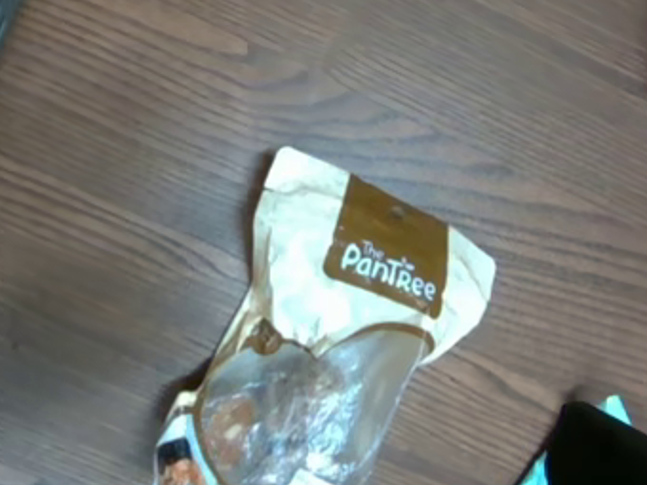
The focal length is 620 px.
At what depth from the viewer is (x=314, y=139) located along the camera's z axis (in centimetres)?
38.2

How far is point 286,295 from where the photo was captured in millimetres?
346

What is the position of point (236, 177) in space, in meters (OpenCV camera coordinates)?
(-0.053, -0.039, 0.370)

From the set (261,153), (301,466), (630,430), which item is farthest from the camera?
(261,153)

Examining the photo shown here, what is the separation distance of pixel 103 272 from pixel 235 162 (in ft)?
0.334

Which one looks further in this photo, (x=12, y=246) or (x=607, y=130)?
(x=607, y=130)

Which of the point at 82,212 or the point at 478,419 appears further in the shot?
the point at 478,419

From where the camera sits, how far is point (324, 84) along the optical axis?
383 millimetres

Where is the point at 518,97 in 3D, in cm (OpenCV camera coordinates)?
(12.6, -9.5, 41.5)

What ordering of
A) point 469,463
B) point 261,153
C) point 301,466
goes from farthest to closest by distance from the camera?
point 469,463 → point 261,153 → point 301,466

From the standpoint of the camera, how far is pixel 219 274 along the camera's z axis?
36.8cm

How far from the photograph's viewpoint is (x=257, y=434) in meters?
0.334

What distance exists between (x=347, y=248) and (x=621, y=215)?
0.208 metres

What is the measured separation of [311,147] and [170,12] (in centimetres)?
11.9

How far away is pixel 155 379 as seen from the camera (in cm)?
36.0

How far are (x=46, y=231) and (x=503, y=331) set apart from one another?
0.289 m

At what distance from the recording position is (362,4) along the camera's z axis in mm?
389

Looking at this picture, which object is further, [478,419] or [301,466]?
[478,419]

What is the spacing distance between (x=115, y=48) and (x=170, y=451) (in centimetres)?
23.3

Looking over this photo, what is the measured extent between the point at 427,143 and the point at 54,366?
26.4cm

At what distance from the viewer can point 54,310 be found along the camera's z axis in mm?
345

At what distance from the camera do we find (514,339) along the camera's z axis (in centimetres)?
41.5

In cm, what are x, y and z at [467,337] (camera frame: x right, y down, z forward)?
(8.9, 6.0, 40.7)
